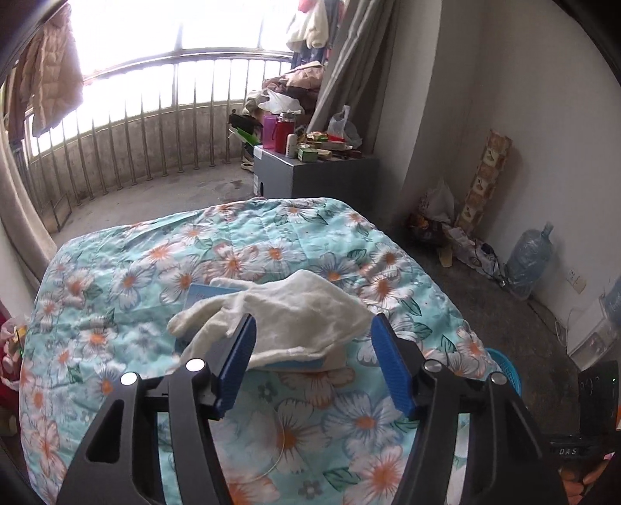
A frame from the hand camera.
[INFO] the light blue packet at pixel (205, 293)–the crumpled white cloth at pixel (287, 311) distance: 8.2 cm
[INFO] the crumpled white cloth at pixel (287, 311) range from camera: 19.5 cm
[INFO] more distant of the spot at pixel (327, 117) / the bed at pixel (117, 272): the spot at pixel (327, 117)
[INFO] the bed at pixel (117, 272) / the spot at pixel (451, 257) distance: 142.7 cm
[INFO] deeper of the spot at pixel (316, 276) and the spot at pixel (405, 191): the spot at pixel (405, 191)
[INFO] range to the light blue packet at pixel (205, 293): 21.0 cm
[INFO] Euclidean the spot at pixel (405, 191)–the spot at pixel (123, 178): 216.6 cm
